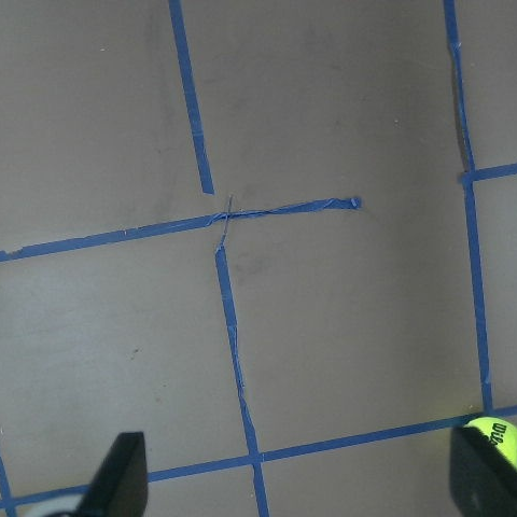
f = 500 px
What distance lies between the tennis ball near column 500, row 431 and the tips of the gripper? -> 37.2 cm
